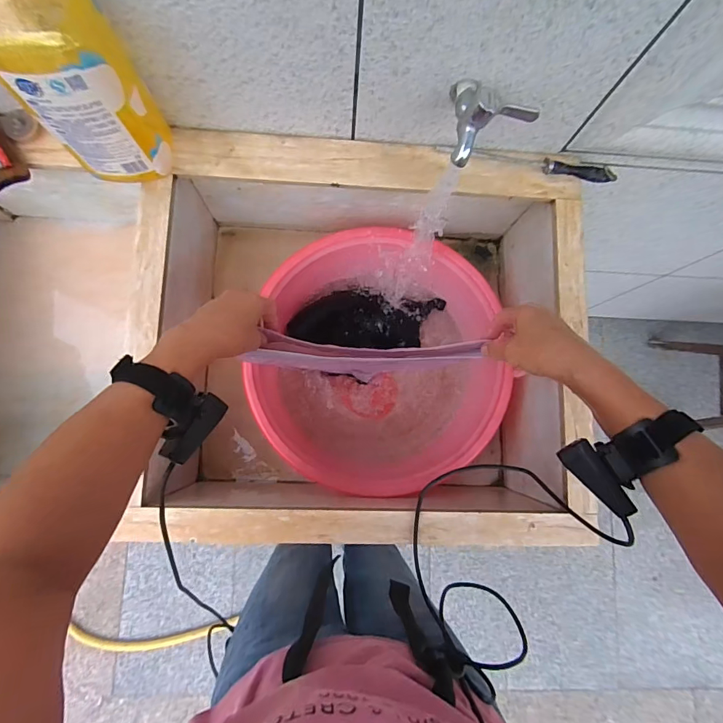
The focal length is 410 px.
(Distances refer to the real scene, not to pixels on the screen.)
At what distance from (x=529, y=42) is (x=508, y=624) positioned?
1.434 meters

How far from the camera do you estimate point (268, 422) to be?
582 mm

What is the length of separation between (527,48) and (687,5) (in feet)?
0.444

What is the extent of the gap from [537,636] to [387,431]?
0.985 meters

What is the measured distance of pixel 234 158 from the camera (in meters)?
0.547

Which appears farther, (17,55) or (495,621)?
(495,621)

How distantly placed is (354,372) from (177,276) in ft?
0.991

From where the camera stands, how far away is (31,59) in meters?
0.351

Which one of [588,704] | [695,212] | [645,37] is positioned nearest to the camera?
[645,37]

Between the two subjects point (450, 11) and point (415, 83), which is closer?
point (450, 11)

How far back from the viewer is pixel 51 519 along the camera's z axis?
0.843 ft

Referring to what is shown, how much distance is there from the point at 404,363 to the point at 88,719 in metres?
1.377

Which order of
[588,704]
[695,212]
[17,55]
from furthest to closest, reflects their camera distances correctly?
[588,704] → [695,212] → [17,55]

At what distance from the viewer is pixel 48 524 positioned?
255 mm

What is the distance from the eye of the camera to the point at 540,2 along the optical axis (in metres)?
0.375

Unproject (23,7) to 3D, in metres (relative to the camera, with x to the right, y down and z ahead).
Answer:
(-0.274, -0.286, 0.332)

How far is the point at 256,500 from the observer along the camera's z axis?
24.66 inches

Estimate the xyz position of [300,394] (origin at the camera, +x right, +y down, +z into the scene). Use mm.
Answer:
(-104, 56, 700)

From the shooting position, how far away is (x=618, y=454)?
353mm

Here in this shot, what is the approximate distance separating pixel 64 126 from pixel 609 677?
1.860 m

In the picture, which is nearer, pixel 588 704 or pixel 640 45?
pixel 640 45

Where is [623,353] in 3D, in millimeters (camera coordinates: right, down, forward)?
(862, -27, 1353)

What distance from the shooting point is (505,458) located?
2.306 ft
